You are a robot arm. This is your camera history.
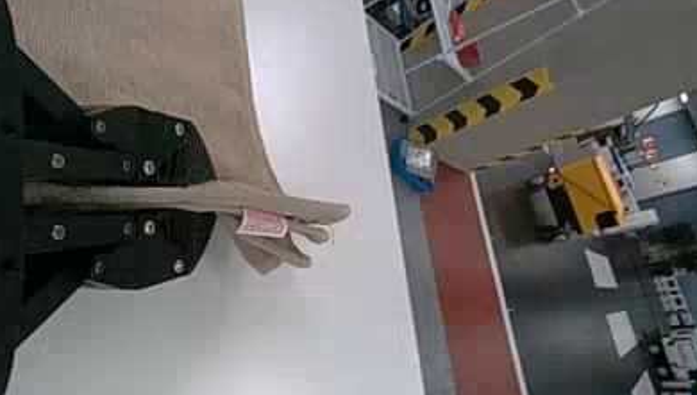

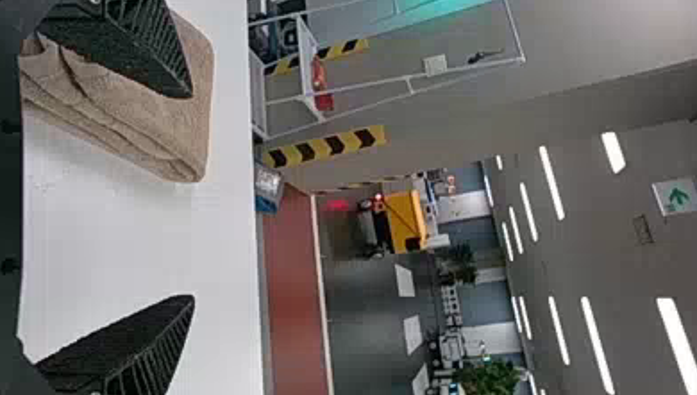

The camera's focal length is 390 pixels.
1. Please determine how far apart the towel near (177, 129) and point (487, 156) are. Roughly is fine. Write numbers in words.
two hundred sixty-six centimetres
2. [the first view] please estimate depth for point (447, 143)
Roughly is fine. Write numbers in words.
two hundred thirty-seven centimetres
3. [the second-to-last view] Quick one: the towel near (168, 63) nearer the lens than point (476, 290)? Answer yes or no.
yes
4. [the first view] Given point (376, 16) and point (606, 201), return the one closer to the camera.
point (376, 16)
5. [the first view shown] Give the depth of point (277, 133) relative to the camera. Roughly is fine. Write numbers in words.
thirty centimetres
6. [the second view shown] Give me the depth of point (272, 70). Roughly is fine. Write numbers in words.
two hundred sixty centimetres
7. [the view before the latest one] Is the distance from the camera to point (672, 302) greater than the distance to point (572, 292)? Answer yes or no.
yes
